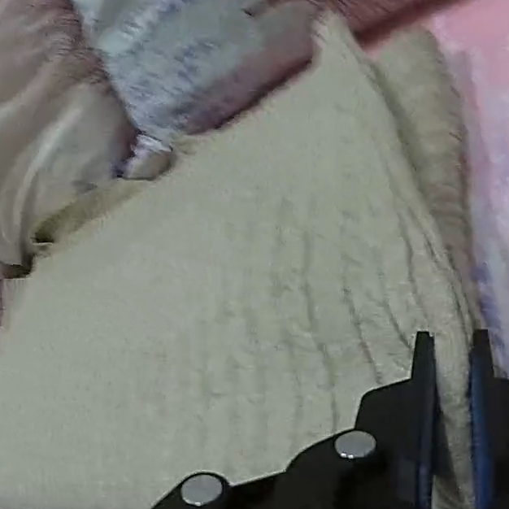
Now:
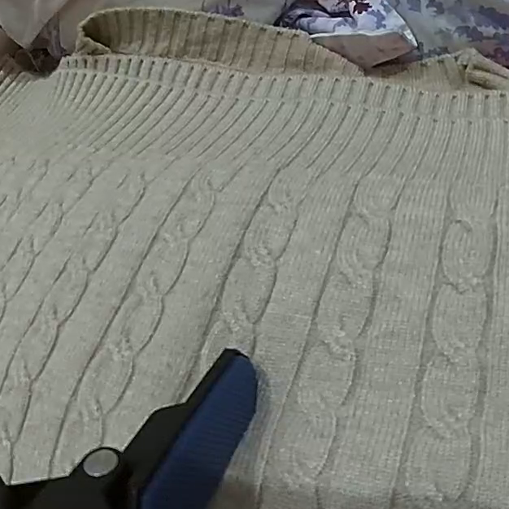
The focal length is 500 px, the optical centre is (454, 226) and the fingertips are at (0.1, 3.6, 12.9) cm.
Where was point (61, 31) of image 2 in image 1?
[27, 246]
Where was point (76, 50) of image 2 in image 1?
[38, 251]
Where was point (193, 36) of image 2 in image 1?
[79, 212]
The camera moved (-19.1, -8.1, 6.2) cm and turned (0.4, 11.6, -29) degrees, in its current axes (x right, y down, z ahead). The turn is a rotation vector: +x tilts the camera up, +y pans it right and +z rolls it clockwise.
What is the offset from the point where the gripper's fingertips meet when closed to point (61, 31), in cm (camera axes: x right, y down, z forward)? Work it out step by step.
Same point in image 1: (27, 246)
Lens distortion: too large to triangulate
Estimated depth ≈ 17.9 cm
Right of the camera ≈ -19.8 cm
Down from the camera ≈ -9.8 cm
From the fingertips = (right, down, depth) - fingertips = (-19.8, -9.8, 17.9) - (0.1, 3.6, 12.9) = (-19.9, -13.4, 5.0) cm
Would the fingertips close on that exact spot? no
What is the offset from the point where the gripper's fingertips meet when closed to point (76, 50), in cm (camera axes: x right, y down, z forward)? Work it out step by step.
Same point in image 1: (38, 251)
Lens distortion: too large to triangulate
Estimated depth ≈ 17.4 cm
Right of the camera ≈ -17.7 cm
Down from the camera ≈ -8.2 cm
From the fingertips = (right, down, depth) - fingertips = (-17.7, -8.2, 17.4) - (0.1, 3.6, 12.9) = (-17.8, -11.8, 4.5) cm
Would the fingertips close on that exact spot? no
